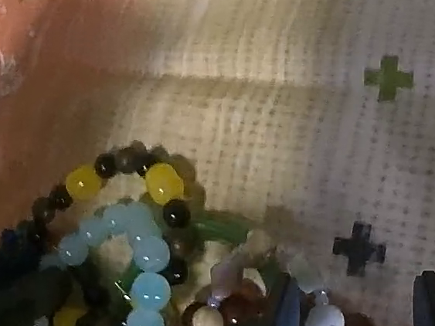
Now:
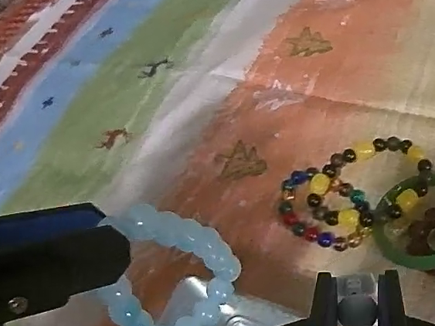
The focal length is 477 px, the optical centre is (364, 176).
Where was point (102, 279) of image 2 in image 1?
on the gripper
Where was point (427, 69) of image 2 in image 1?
out of view
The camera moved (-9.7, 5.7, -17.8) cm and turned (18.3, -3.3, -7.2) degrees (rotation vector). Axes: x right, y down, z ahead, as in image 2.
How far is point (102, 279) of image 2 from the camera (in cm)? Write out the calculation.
Match in image 1: it moves with the camera, so can't triangulate
Estimated depth: about 11.7 cm
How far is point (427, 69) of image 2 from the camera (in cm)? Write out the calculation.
Match in image 1: out of view, so can't triangulate
Estimated depth: about 37.7 cm
